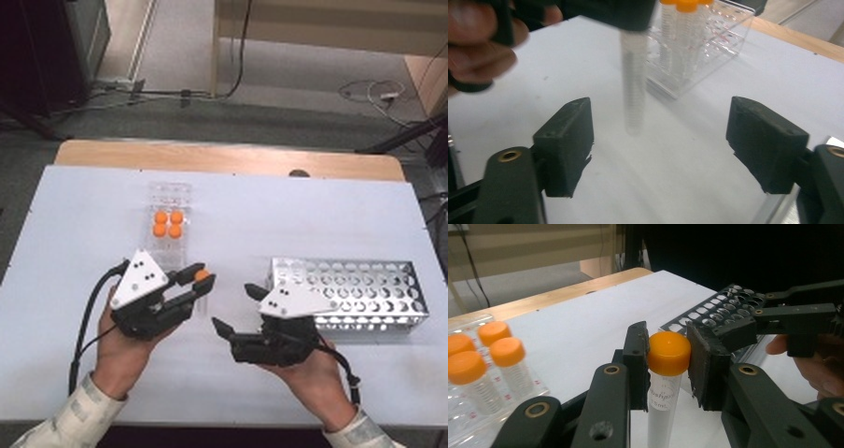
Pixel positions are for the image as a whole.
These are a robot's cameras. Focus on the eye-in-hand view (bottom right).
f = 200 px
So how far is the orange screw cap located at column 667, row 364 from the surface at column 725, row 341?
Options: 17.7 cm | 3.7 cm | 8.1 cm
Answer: 8.1 cm
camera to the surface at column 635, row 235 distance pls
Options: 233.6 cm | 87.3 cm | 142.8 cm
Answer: 142.8 cm
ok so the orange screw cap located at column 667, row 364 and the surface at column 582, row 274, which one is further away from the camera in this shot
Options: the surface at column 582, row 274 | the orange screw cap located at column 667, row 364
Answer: the surface at column 582, row 274
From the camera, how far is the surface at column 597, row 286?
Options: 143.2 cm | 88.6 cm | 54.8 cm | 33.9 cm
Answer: 54.8 cm
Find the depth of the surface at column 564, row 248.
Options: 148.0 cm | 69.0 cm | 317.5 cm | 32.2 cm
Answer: 148.0 cm
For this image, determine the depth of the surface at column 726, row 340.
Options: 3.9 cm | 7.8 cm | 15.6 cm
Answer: 15.6 cm
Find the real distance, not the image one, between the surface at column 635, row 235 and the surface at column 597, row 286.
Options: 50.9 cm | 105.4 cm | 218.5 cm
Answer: 105.4 cm
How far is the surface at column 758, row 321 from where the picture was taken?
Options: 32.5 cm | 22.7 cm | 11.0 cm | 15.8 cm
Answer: 15.8 cm
